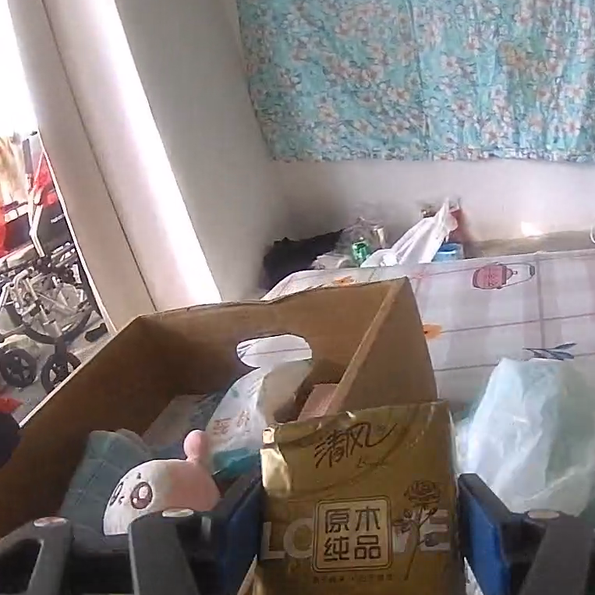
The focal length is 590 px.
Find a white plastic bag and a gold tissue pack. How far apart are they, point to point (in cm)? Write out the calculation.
White plastic bag: at (545, 437), depth ≈ 26.1 cm
Gold tissue pack: at (358, 499), depth ≈ 11.7 cm
Difference in the image plane ≈ 8.8 cm
Depth difference = 26.1 - 11.7 = 14.4 cm
Total distance = √(difference in the image plane² + depth difference²) = √(8.8² + 14.4²) = 16.9 cm
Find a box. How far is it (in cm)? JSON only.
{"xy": [194, 343], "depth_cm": 55.1}
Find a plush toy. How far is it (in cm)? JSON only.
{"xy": [147, 491], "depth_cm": 36.5}
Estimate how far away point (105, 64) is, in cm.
146.5
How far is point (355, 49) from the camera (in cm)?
177.5
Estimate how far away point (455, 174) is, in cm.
193.6
